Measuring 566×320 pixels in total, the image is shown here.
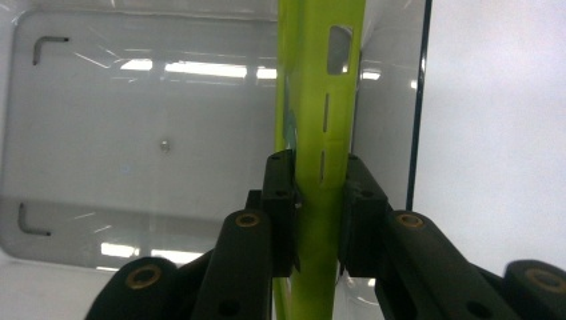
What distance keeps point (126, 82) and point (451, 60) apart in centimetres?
19.9

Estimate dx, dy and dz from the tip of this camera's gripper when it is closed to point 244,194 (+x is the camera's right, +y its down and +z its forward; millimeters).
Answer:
(-32, 15, 65)

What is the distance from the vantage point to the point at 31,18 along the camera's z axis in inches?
7.40

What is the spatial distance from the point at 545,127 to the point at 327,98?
0.16 m

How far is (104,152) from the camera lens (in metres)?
0.18

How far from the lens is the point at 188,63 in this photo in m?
0.18

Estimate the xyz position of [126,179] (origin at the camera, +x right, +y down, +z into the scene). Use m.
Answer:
(-0.099, 0.013, 0.183)

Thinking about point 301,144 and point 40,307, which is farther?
point 40,307

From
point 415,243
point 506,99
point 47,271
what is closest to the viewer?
point 415,243

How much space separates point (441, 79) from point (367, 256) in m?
0.14

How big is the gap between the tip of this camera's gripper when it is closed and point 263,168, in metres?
0.07

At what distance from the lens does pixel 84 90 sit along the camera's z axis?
0.608 feet

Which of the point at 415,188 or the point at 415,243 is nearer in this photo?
the point at 415,243

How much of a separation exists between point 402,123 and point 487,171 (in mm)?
56

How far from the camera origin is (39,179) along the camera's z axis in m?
0.19

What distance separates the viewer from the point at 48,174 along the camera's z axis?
0.19 meters

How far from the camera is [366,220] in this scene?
7.5 cm

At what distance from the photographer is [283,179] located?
8.5 centimetres

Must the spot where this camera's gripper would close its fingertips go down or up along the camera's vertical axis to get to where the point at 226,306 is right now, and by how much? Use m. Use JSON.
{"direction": "down", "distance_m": 0.018}

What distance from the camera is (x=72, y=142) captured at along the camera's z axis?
186 millimetres

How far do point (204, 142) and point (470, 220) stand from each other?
0.16 m

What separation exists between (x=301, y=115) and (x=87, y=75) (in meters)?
0.17

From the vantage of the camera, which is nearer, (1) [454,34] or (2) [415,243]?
(2) [415,243]

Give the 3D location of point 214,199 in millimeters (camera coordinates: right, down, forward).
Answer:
(-42, 25, 179)

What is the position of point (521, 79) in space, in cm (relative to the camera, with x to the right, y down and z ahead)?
(13.7, -4.6, 16.5)

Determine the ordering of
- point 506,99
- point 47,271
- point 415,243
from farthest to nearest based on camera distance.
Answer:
point 47,271 > point 506,99 > point 415,243

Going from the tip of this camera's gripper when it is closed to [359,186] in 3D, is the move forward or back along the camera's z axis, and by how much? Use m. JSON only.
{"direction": "back", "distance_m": 0.032}
